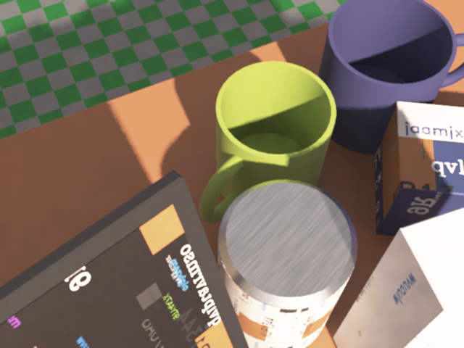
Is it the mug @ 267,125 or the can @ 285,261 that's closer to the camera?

can

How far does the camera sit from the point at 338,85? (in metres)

0.426

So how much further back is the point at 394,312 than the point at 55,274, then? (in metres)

0.055

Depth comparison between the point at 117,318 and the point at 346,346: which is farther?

point at 346,346

